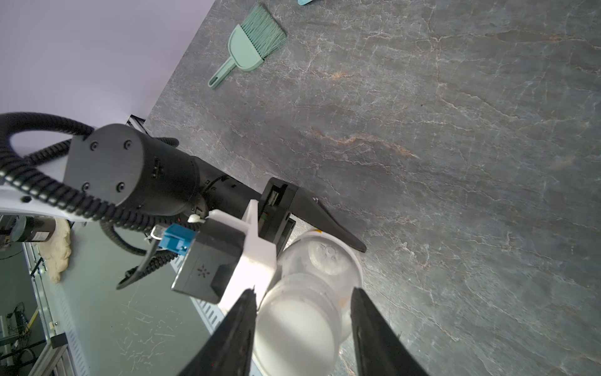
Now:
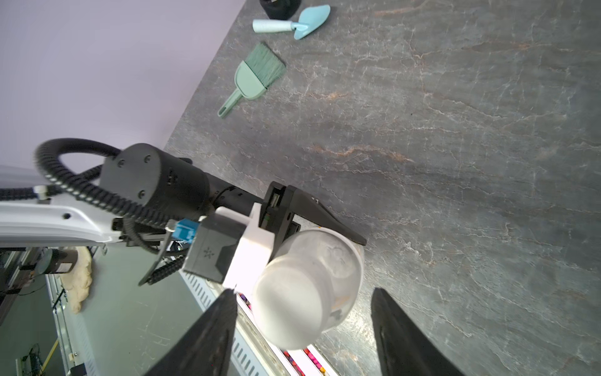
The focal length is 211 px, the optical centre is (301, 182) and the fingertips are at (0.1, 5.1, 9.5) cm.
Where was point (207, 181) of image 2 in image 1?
[197, 169]
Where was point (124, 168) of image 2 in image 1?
[97, 152]
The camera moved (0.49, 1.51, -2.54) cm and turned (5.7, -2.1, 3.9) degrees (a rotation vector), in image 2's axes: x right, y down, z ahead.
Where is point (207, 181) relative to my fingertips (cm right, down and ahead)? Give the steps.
Match in image 1: (197, 169)
Lens distortion: small
Corrected for the turn = (197, 169) rotated by (-5.7, 2.1, -3.9) degrees = (206, 197)
Parallax in y = 197 - 181 = 16 px
Pixels from centre = 197 - 182 = 15 px
Depth = (focal length × move down - pixels from centre × move ahead) / parallax = (211 × 1.51 - 15 × (-2.54)) / 16 = (318.61 - (-38.1)) / 16 = 356.71 / 16 = 22.3 cm
Right of the camera = (x - centre x) × depth / focal length = (207 - 301) × 22.3 / 211 = -9.9 cm
Down from the camera = (y - centre y) × depth / focal length = (181 - 182) × 22.3 / 211 = -0.1 cm
Offset = (right, down, depth) - fingertips = (-9.9, -0.1, 22.3) - (0.1, 5.1, 9.5) = (-10.0, -5.2, 12.8) cm
Between the fingers? no
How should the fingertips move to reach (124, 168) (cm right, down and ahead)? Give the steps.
Match in image 1: (97, 152)
Lens distortion: small
Corrected for the turn = (97, 152) rotated by (-5.7, 2.1, -3.9) degrees = (112, 187)
Parallax in y = 187 - 168 = 19 px
Pixels from centre = 187 - 182 = 5 px
Depth = (focal length × move down - pixels from centre × move ahead) / parallax = (211 × 1.51 - 5 × (-2.54)) / 19 = (318.61 - (-12.7)) / 19 = 331.31 / 19 = 17.4 cm
Right of the camera = (x - centre x) × depth / focal length = (124 - 301) × 17.4 / 211 = -14.6 cm
Down from the camera = (y - centre y) × depth / focal length = (168 - 182) × 17.4 / 211 = -1.2 cm
Offset = (right, down, depth) - fingertips = (-14.6, -1.2, 17.4) - (0.1, 5.1, 9.5) = (-14.7, -6.3, 7.9) cm
Between the fingers? no
